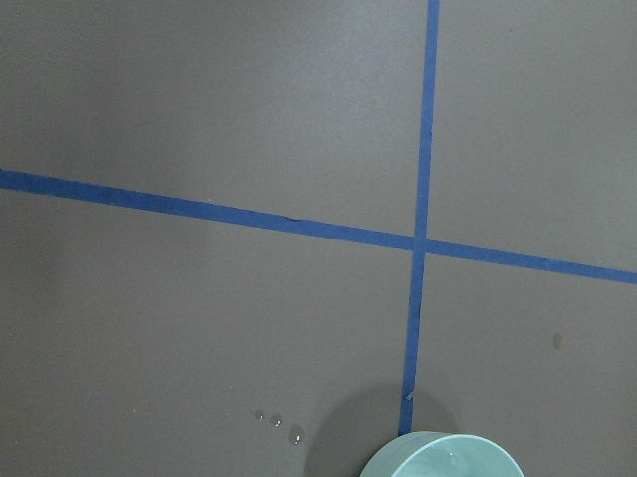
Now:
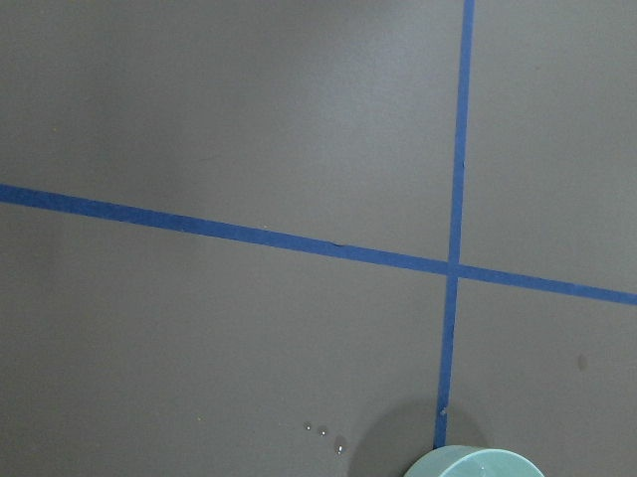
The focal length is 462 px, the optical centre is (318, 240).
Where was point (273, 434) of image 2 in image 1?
[221, 425]
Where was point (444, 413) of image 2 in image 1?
[410, 398]
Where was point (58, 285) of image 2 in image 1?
out of view
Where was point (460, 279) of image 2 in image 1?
[427, 255]
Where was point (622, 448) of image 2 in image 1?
[599, 430]
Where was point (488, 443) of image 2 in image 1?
[457, 429]
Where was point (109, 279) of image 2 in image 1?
[31, 259]
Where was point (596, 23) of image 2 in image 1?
out of view
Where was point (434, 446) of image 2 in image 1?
[399, 433]
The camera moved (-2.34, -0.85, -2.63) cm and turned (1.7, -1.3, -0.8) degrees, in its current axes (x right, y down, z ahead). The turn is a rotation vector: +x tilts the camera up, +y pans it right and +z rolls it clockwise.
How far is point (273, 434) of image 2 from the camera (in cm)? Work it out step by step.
Same point in image 1: (221, 425)
Lens distortion: small
Without the rotation = (221, 425) rotated by (-1.7, 1.3, 0.8) degrees = (228, 439)
Parallax in x = 228 - 273 = -45 px
Pixels from centre = 228 - 318 = -90 px
Depth = (focal length * move right - pixels from centre * move ahead) / parallax = (462 * (-2.34) - (-90) * (-2.63)) / (-45) = (-1081.08 - 236.7) / (-45) = -1317.78 / (-45) = 29.3 cm
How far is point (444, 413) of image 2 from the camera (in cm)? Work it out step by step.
Same point in image 1: (410, 398)
Lens distortion: small
Without the rotation = (410, 398) rotated by (-1.7, 1.3, 0.8) degrees = (420, 416)
Parallax in x = 420 - 444 = -24 px
Pixels from centre = 420 - 318 = 102 px
Depth = (focal length * move right - pixels from centre * move ahead) / parallax = (462 * (-2.34) - 102 * (-2.63)) / (-24) = (-1081.08 - (-268.26)) / (-24) = -812.82 / (-24) = 33.9 cm
